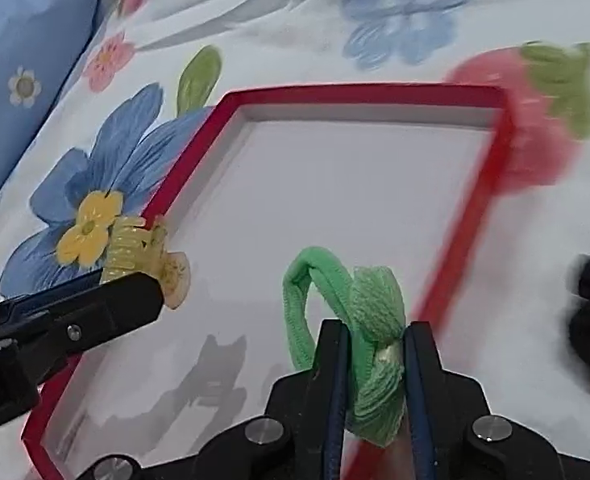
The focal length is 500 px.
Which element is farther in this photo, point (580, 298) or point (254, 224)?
point (254, 224)

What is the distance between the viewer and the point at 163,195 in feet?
1.07

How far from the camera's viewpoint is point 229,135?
0.36 metres

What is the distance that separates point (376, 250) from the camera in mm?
237

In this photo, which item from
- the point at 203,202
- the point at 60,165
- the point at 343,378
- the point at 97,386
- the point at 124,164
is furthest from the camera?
the point at 60,165

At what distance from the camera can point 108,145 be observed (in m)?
0.44

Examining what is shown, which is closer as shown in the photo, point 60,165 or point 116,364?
point 116,364

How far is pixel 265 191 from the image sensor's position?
0.31 meters

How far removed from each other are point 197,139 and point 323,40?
4.80 inches

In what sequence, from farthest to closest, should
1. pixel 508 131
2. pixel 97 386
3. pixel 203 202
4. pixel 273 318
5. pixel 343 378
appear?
pixel 203 202 > pixel 97 386 > pixel 273 318 > pixel 508 131 > pixel 343 378

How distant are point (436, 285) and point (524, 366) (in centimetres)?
4.7

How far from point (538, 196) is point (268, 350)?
0.15m

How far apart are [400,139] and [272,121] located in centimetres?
10.9

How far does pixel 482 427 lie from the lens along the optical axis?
0.240 ft

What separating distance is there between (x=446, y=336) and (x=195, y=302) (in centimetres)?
15.1

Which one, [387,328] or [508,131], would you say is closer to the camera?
[387,328]

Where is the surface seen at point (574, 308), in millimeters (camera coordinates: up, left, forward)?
(-25, -96, 152)

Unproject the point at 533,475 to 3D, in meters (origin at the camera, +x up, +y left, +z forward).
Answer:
(-0.036, -0.034, 0.061)

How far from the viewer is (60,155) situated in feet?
1.61

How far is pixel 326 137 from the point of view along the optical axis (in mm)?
302

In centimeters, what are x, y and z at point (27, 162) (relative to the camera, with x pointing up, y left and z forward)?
(8.5, 32.2, 52.6)

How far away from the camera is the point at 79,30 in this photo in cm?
57.8

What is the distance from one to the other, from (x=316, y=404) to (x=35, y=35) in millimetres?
627
